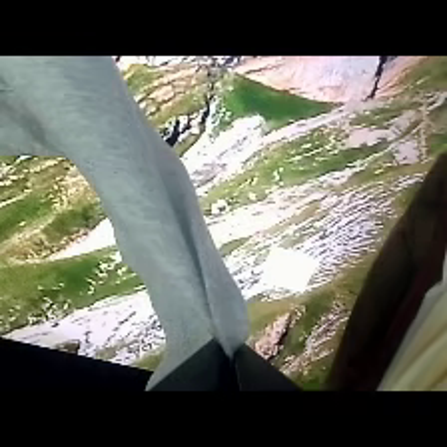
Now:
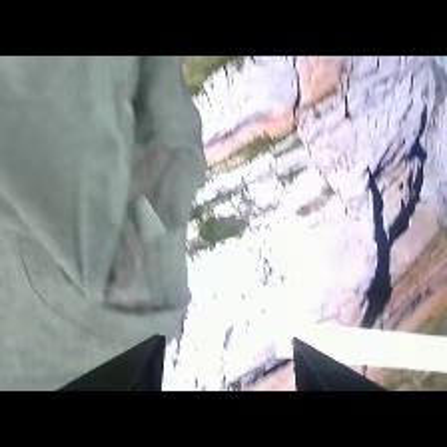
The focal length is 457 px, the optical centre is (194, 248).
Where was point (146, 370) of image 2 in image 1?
on the gripper
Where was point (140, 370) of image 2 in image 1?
on the gripper
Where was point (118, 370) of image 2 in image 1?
on the gripper
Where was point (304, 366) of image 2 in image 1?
on the gripper
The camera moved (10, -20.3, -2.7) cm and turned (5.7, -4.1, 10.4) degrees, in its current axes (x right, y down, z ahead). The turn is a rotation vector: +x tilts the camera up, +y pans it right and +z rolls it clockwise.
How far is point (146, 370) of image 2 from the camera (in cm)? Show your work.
In image 1: it moves with the camera, so can't triangulate
Depth: about 13.8 cm
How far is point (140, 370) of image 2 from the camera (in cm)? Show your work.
In image 1: it moves with the camera, so can't triangulate
Depth: about 13.1 cm
